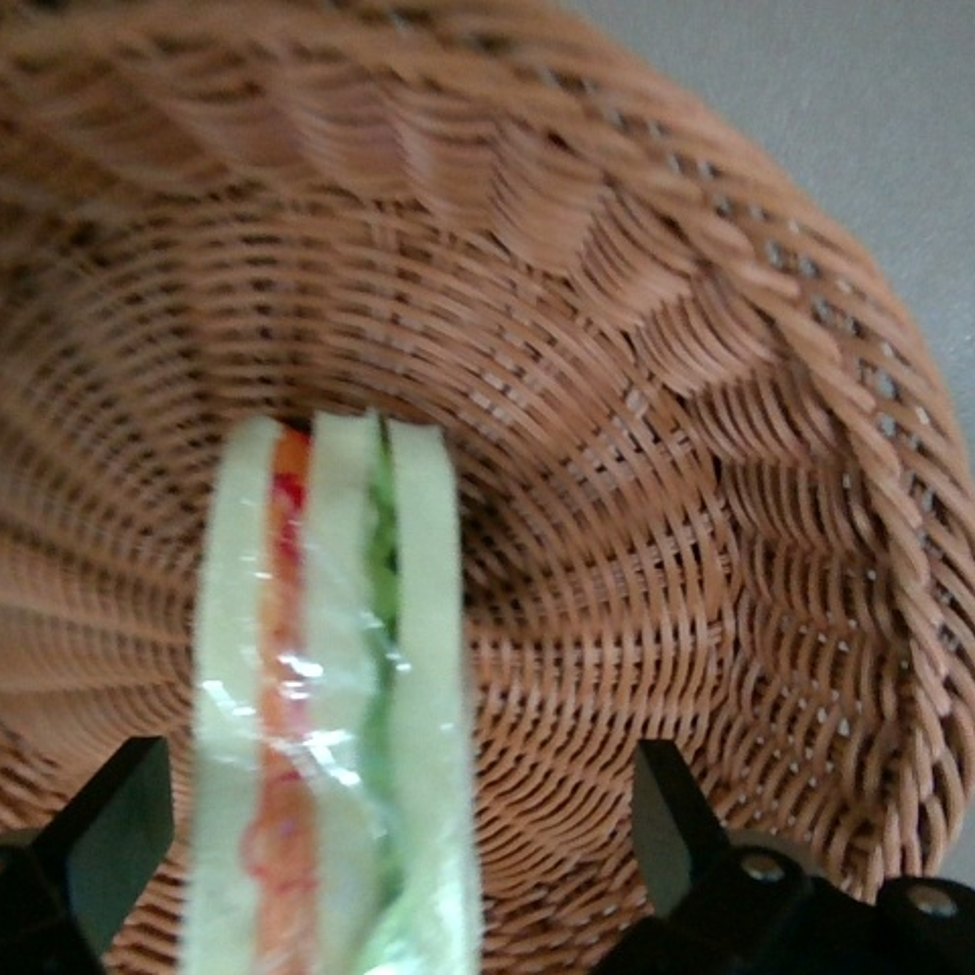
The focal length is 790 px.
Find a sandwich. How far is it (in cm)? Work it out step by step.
Location: (332, 837)
Edge pixels: (196, 694), (464, 694)
Size in pixels = 464 - 196 = 268 px
True size ≈ 4.9 cm
Distance from the camera = focal length · true size / size in pixels = 790 · 4.9 / 268 = 14.4 cm
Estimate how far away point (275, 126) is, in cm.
14.2
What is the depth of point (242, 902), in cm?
13.6
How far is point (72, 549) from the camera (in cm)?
20.5
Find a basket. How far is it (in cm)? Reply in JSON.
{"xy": [116, 228], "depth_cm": 17.0}
